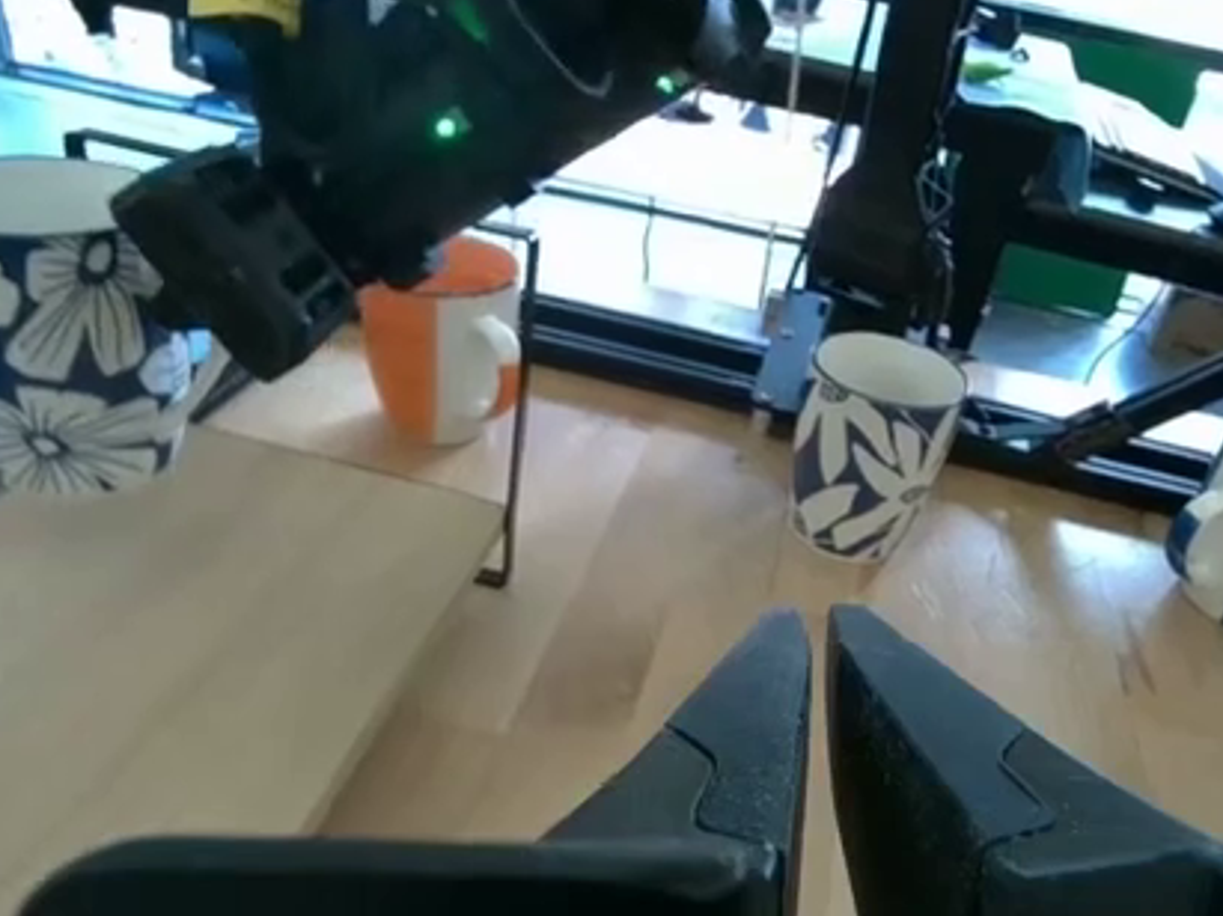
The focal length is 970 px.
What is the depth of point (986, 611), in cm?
52.8
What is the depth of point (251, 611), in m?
0.370
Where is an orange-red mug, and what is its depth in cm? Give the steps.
Location: (441, 346)
Endpoints: (364, 340), (519, 340)
Apparent span = 519 - 364 = 155 px
Actual span ≈ 8.6 cm
Depth = focal length × actual span / apparent span = 970 × 8.6 / 155 = 53.8 cm
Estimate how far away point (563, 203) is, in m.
2.952
